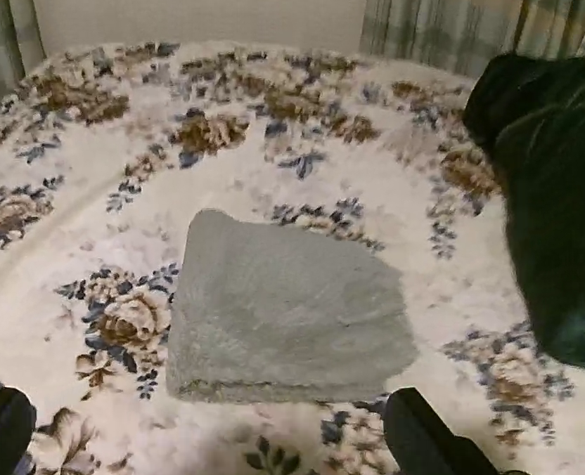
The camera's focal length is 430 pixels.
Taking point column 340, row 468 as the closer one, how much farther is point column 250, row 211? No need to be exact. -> 11 inches behind.
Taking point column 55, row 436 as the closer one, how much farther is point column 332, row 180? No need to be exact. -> 16 inches behind.
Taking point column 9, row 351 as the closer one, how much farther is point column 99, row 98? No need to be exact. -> 20 inches behind.
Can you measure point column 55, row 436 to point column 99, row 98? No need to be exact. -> I get 33 inches.
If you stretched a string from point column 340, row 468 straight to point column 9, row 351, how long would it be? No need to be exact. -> Approximately 17 inches.
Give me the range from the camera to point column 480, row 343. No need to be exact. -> 22 inches from the camera.
